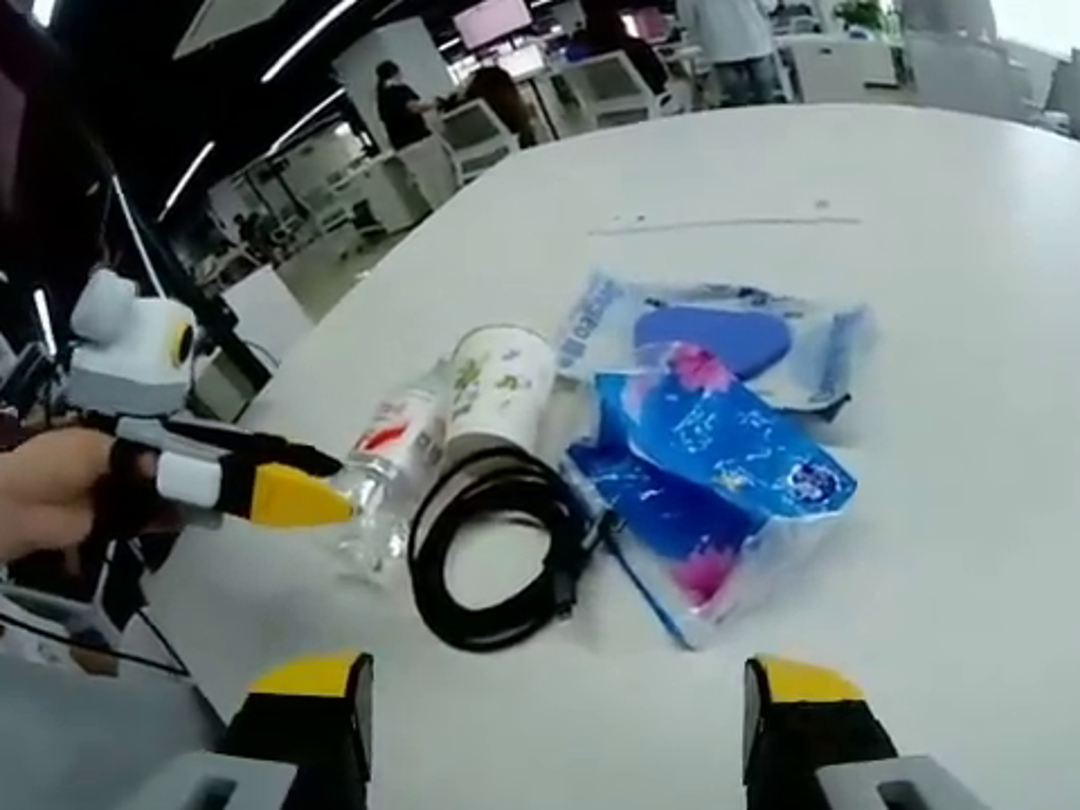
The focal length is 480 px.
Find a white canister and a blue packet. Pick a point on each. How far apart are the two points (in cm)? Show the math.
White canister: pixel (502, 365), depth ≈ 27.5 cm
Blue packet: pixel (718, 489), depth ≈ 18.7 cm
Offset across the image ≈ 11.8 cm
Depth offset = 27.5 − 18.7 = 8.8 cm
Straight-line distance = √(offset across the image² + depth offset²) = √(11.8² + 8.8²) = 14.7 cm
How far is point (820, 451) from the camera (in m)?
0.196
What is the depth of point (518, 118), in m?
2.364
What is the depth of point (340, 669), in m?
0.090
